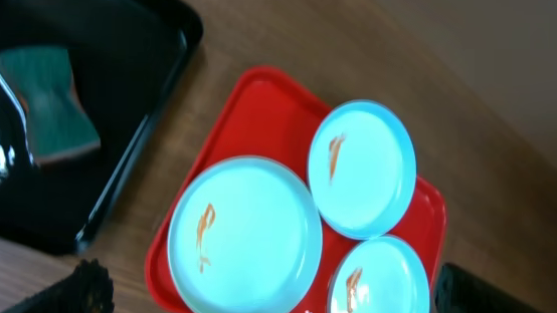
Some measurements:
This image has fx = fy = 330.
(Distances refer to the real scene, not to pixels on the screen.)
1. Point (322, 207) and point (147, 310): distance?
Approximately 9.0 inches.
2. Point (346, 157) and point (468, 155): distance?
Approximately 12.1 inches.
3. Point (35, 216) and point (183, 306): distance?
Approximately 6.3 inches.
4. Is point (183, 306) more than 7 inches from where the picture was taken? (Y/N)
Y.
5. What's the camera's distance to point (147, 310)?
Approximately 12.2 inches.
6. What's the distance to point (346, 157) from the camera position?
Approximately 17.8 inches.
